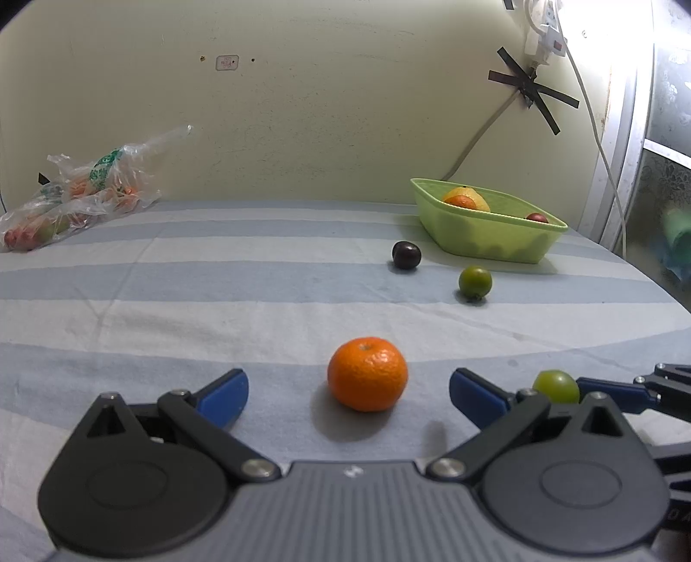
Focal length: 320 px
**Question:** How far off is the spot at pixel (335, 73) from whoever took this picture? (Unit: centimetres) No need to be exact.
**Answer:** 38 cm

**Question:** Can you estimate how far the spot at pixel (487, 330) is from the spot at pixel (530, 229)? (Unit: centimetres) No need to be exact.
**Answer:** 15 cm

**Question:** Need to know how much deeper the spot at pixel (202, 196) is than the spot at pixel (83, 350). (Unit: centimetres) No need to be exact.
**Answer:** 30 cm

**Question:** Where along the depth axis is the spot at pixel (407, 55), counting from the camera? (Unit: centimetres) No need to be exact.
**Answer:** 38 cm

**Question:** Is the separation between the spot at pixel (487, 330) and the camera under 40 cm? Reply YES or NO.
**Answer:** YES

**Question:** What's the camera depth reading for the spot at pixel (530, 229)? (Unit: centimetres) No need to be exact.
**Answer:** 29 cm

